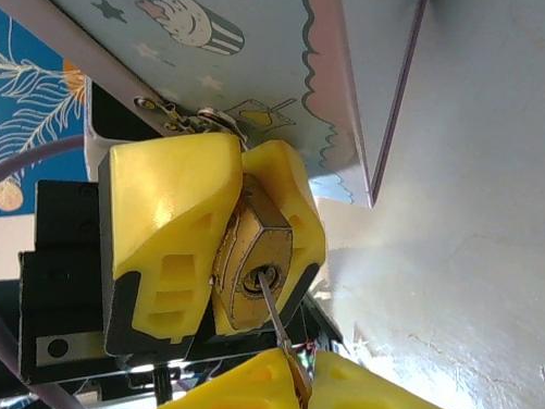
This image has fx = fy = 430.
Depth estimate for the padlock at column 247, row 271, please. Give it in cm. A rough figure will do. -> The camera is 9 cm from the padlock at column 247, row 271.
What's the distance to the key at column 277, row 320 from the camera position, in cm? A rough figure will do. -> Maybe 10 cm.
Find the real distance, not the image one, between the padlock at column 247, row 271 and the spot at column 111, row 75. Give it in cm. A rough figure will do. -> About 6 cm, straight-line.
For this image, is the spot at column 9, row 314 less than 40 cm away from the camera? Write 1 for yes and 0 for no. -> 1
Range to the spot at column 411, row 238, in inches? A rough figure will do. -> About 10 in.
